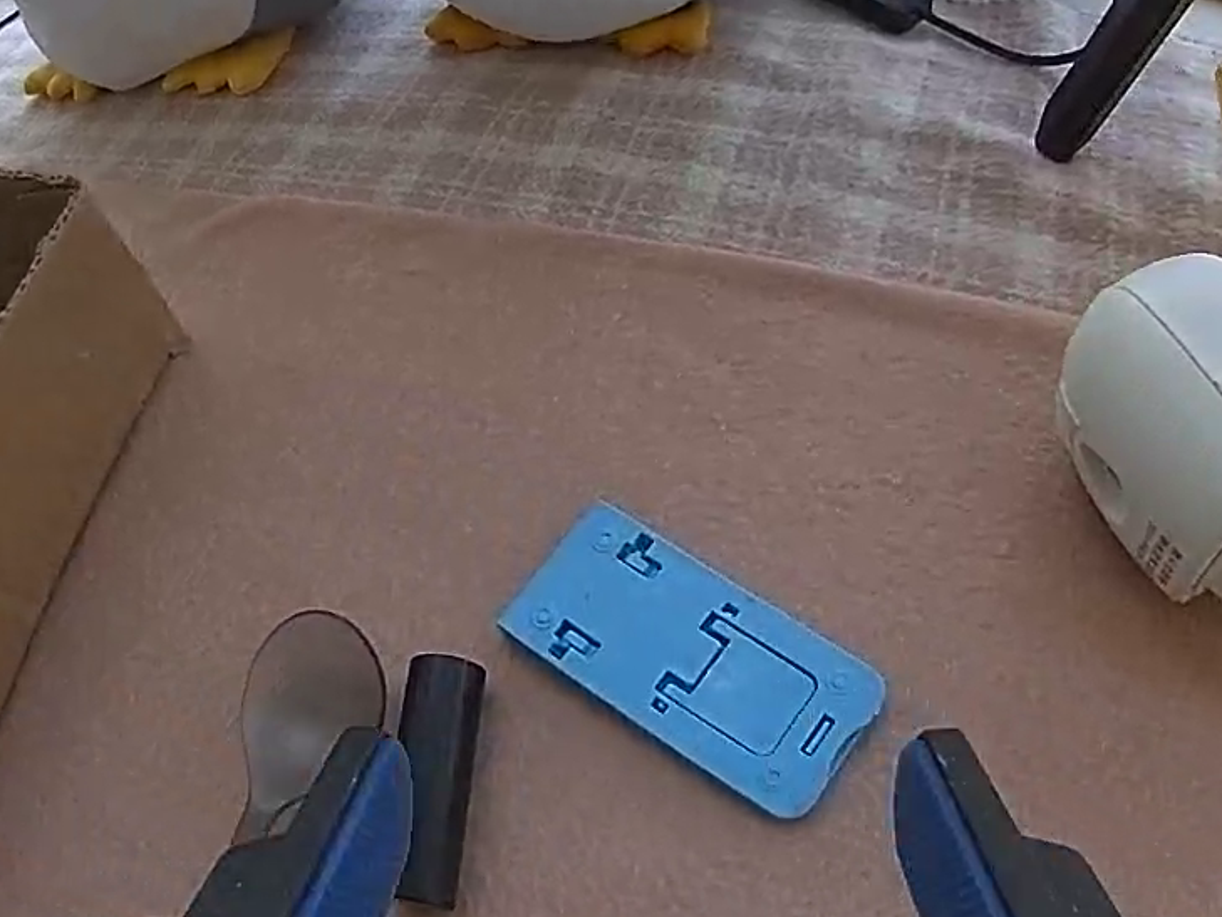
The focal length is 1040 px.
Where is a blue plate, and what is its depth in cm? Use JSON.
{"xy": [696, 659], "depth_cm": 21.0}
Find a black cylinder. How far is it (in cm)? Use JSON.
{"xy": [440, 777], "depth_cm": 19.7}
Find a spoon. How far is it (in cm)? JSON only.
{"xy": [305, 701], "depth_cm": 21.4}
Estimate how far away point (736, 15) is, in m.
0.33
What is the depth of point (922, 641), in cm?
21.0
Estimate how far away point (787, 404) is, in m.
0.24
